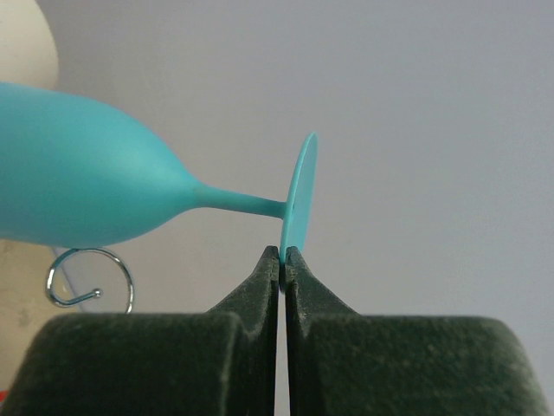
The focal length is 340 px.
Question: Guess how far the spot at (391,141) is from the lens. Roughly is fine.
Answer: Approx. 37 centimeters

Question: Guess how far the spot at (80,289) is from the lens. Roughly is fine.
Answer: Approx. 55 centimeters

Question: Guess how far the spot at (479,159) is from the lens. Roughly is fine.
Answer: Approx. 36 centimeters

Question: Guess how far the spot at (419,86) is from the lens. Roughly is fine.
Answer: Approx. 35 centimeters

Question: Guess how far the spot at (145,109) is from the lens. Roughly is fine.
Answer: Approx. 42 centimeters

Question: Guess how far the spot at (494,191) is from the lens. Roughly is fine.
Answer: Approx. 36 centimeters

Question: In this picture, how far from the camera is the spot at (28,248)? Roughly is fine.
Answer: Approx. 48 centimeters

